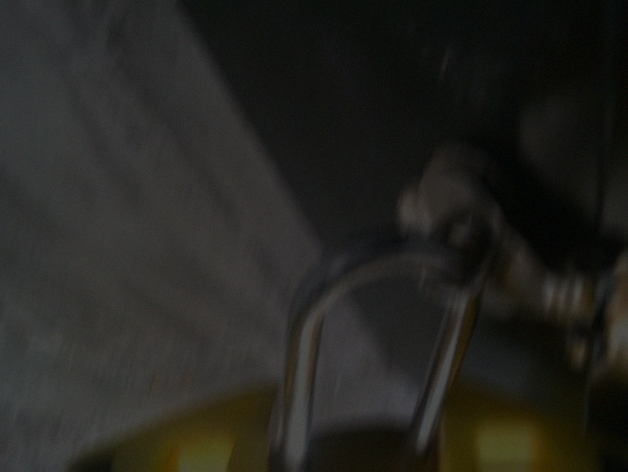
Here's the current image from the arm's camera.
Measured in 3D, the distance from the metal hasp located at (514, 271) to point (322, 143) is 1.6 inches.
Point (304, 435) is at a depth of 2.7 inches.
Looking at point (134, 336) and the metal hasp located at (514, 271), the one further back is point (134, 336).
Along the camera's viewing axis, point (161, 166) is 3.4 inches out.
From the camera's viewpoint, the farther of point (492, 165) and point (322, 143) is point (322, 143).
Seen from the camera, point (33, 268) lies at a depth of 3.2 inches.
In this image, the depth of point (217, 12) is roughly 2.9 inches.
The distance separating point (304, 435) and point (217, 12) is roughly 2.6 inches.
